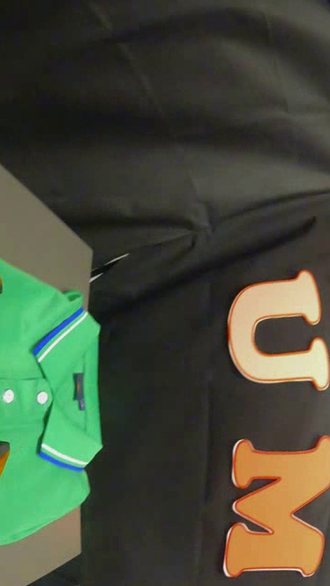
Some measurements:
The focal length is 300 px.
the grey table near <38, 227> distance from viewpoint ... 11.2 in
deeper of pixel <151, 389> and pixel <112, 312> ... pixel <112, 312>
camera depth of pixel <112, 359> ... 38.1 in
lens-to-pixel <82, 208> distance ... 37.6 in
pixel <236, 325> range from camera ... 34.2 in
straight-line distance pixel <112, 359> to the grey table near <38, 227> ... 29.3 in
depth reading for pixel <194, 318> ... 36.5 in
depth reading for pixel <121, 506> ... 28.0 in
